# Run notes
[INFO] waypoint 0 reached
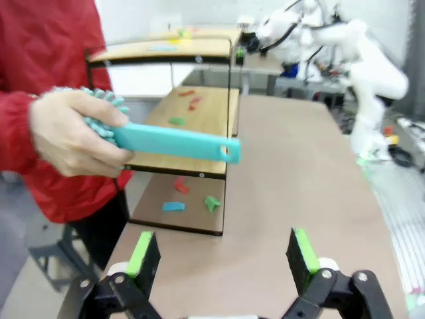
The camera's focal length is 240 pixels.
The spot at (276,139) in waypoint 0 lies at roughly seventy-seven centimetres from the camera.
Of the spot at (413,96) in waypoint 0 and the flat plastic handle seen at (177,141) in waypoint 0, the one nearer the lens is the flat plastic handle seen at (177,141) in waypoint 0.
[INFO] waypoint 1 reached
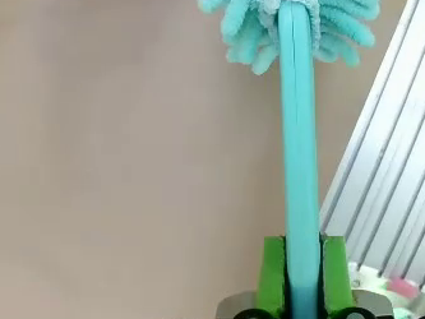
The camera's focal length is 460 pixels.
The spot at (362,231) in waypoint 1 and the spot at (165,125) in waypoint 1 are twenty-eight centimetres apart.
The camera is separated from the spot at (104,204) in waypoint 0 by seventy-two centimetres.
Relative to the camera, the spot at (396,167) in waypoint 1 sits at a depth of fifty-one centimetres.
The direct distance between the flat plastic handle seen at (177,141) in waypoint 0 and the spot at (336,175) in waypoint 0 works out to fifty-five centimetres.
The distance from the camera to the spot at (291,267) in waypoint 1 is thirteen centimetres.
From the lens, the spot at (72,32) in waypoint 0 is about forty-three centimetres away.
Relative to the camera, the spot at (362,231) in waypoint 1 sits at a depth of fifty-two centimetres.
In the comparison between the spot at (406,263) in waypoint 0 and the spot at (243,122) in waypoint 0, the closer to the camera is the spot at (406,263) in waypoint 0.
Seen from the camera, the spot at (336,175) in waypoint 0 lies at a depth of sixty-three centimetres.
